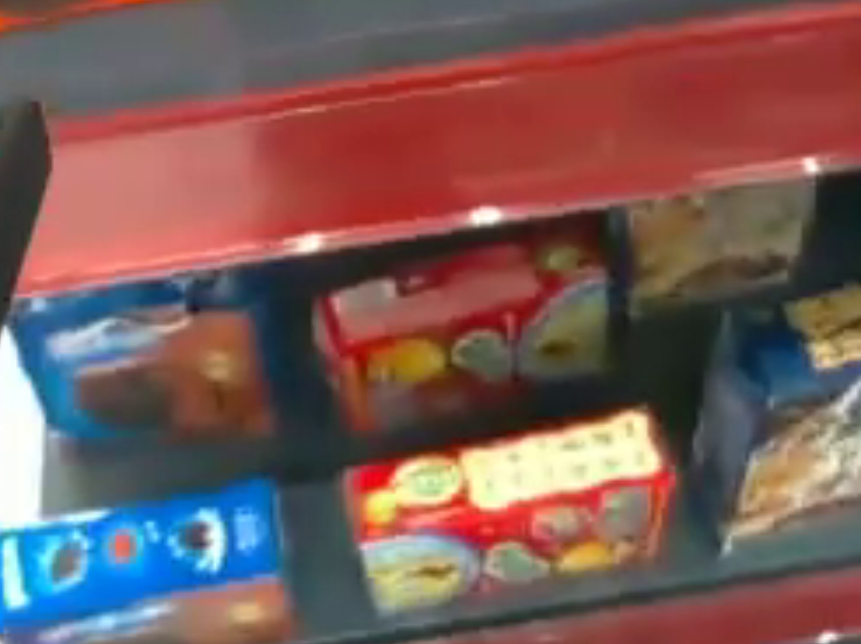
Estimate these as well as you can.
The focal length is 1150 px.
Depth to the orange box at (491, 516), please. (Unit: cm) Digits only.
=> 52
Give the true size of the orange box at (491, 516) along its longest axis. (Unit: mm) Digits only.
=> 144
